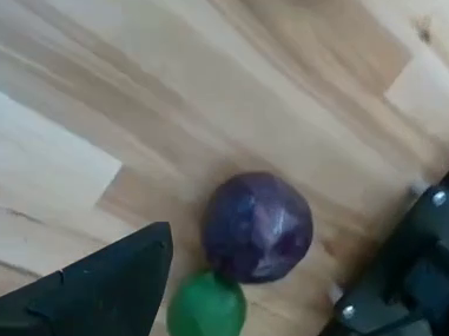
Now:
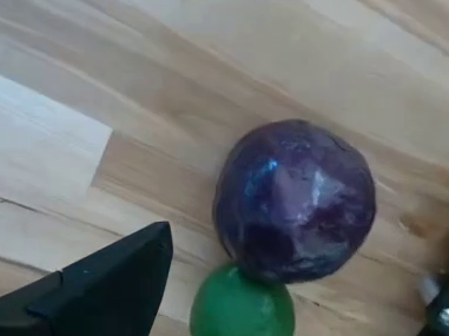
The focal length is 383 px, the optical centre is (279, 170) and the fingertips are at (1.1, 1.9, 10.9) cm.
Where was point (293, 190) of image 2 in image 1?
[268, 220]
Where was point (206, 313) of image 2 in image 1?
[186, 308]
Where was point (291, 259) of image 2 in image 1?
[257, 267]
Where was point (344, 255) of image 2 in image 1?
[290, 266]
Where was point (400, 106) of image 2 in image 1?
[329, 166]
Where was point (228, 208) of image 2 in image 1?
[214, 229]
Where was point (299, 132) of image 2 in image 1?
[269, 181]
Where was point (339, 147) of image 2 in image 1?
[295, 193]
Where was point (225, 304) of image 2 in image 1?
[203, 300]
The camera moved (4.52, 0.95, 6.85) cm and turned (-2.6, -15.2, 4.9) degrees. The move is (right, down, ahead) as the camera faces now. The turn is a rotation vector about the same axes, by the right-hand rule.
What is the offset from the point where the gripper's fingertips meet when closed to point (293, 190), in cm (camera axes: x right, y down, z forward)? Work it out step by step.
Same point in image 1: (268, 220)
Lens distortion: small
Without the rotation = (268, 220) rotated by (2.6, 15.2, -4.9) degrees = (375, 200)
Parallax in x = 375 - 293 = 82 px
Pixels from centre = 375 - 279 = 96 px
Depth = (focal length × move right - pixels from centre × move ahead) / parallax = (383 × 4.52 - 96 × 6.85) / 82 = (1731.16 - 657.6) / 82 = 1073.56 / 82 = 13.1 cm
Right of the camera = (x - centre x) × depth / focal length = (293 - 279) × 13.1 / 383 = 0.5 cm
Down from the camera = (y - centre y) × depth / focal length = (190 - 170) × 13.1 / 383 = 0.7 cm
Offset = (right, down, depth) - fingertips = (0.5, 0.7, 13.1) - (1.1, 1.9, 10.9) = (-0.6, -1.2, 2.2) cm
Would closing now pinch that exact spot? no
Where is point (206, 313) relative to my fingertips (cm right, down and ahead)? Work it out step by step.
Same point in image 1: (186, 308)
Lens distortion: small
Without the rotation = (186, 308) rotated by (2.6, 15.2, -4.9) degrees = (301, 288)
Parallax in x = 301 - 206 = 95 px
Pixels from centre = 301 - 279 = 22 px
Depth = (focal length × move right - pixels from centre × move ahead) / parallax = (383 × 4.52 - 22 × 6.85) / 95 = (1731.16 - 150.7) / 95 = 1580.46 / 95 = 16.6 cm
Right of the camera = (x - centre x) × depth / focal length = (206 - 279) × 16.6 / 383 = -3.2 cm
Down from the camera = (y - centre y) × depth / focal length = (313 - 170) × 16.6 / 383 = 6.2 cm
Offset = (right, down, depth) - fingertips = (-3.2, 6.2, 16.6) - (1.1, 1.9, 10.9) = (-4.3, 4.3, 5.7) cm
Would closing now pinch that exact spot? no
